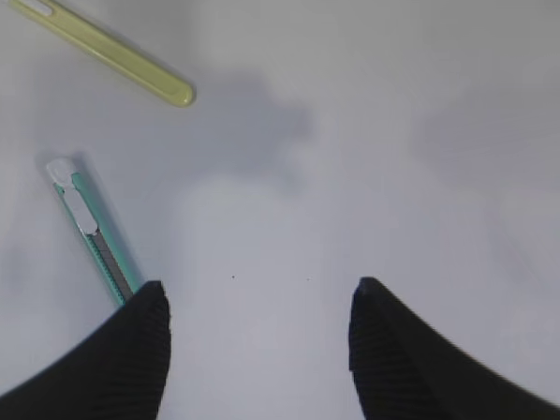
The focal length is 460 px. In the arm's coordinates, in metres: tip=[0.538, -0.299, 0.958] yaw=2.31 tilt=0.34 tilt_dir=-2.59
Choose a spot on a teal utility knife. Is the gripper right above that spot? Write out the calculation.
Teal utility knife: at (84, 211)
Spot straight below the gripper: (234, 212)
Error right in the image ≈ -0.087 m
Error up in the image ≈ 0.004 m
Image right, in the arm's axes = (cos(yaw), sin(yaw)) = (cos(2.31), sin(2.31)) = (-0.674, 0.739)
Image up, in the arm's axes = (-sin(yaw), cos(yaw)) = (-0.739, -0.674)
Move = error right · image right + error up · image up = -0.087 · (-0.674, 0.739) + 0.004 · (-0.739, -0.674) = (0.056, -0.067) m
Target = tip + move = (0.538, -0.299) + (0.056, -0.067) = (0.594, -0.366) m
Length of the move = √(0.056² + (-0.067)²) = 0.087 m
Lined up (within 0.02 m)? 0.087 ≥ 0.02, so no
